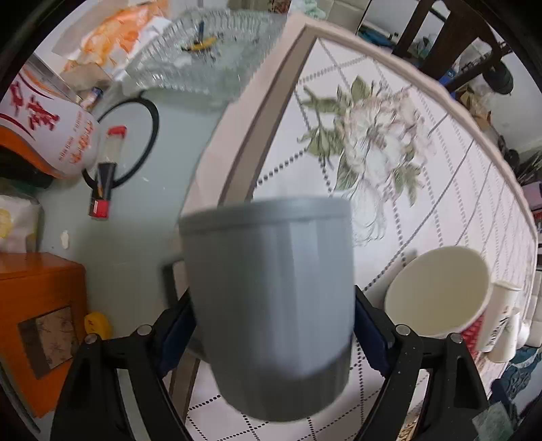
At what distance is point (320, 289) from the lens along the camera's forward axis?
72mm

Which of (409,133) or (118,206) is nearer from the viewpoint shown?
(118,206)

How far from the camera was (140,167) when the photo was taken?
0.142 metres

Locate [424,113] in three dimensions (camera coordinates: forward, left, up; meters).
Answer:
(0.168, -0.181, 0.139)

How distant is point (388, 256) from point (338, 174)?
0.260ft

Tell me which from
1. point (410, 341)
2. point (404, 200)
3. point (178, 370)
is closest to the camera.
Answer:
point (410, 341)

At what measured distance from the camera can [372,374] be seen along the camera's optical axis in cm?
14.7

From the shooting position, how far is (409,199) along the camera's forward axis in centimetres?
15.7

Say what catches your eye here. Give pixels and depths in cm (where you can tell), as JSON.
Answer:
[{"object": "glass ashtray", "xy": [203, 48]}, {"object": "grey ribbed cup", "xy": [271, 305], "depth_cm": 6.7}, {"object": "orange box", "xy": [37, 315]}, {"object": "red-capped lighter", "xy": [106, 172], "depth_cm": 12.9}]

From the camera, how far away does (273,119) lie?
0.149m

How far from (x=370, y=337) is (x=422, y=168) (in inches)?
6.89

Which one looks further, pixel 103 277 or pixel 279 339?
pixel 103 277

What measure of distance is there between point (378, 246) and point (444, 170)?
0.436ft

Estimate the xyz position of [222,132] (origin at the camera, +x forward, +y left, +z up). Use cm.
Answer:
(14.4, 3.8, 7.4)

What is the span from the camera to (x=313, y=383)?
2.77 inches

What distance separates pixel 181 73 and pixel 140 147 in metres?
0.079

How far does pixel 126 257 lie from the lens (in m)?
0.137

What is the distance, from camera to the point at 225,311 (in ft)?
0.224
